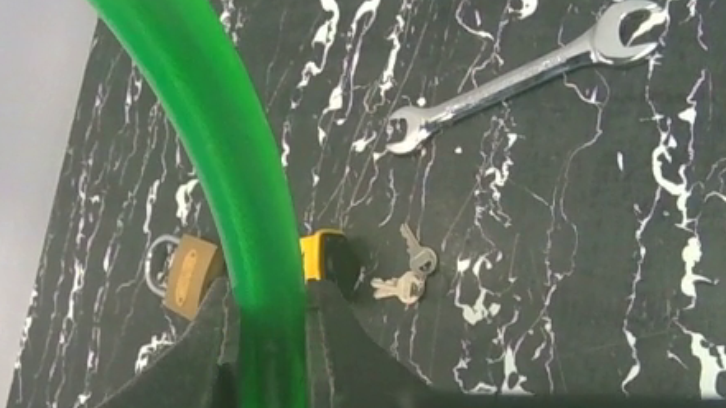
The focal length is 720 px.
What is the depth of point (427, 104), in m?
0.48
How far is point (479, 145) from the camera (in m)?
0.45
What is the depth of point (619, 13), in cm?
39.1
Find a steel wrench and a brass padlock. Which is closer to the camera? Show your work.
Steel wrench: at (521, 78), depth ≈ 42.8 cm
Brass padlock: at (190, 267), depth ≈ 59.8 cm
Comparison: 42.8 < 59.8
Closer: steel wrench
